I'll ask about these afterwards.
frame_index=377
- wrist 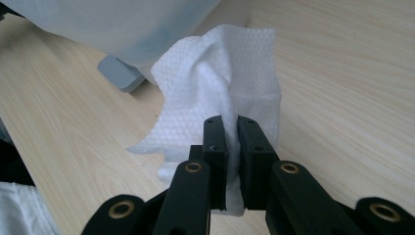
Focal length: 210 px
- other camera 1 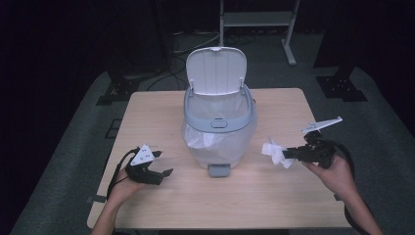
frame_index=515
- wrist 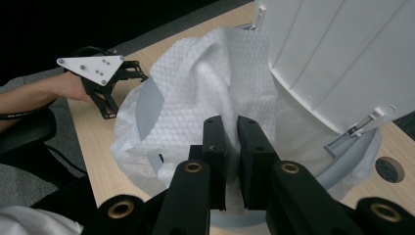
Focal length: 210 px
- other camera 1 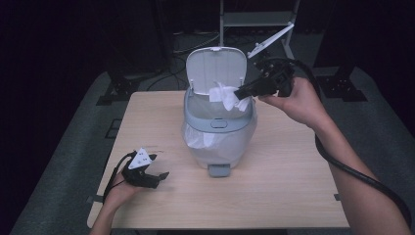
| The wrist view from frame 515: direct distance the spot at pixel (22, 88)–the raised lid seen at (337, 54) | 51 cm |
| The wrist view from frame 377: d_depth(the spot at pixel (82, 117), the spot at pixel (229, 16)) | 4 cm |
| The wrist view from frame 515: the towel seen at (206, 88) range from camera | 12 cm |
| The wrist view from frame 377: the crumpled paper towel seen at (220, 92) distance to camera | 11 cm |
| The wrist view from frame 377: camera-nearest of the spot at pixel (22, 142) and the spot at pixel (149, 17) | the spot at pixel (149, 17) |
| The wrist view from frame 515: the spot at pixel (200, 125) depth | 13 cm |
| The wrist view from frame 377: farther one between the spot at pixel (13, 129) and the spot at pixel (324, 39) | the spot at pixel (13, 129) |
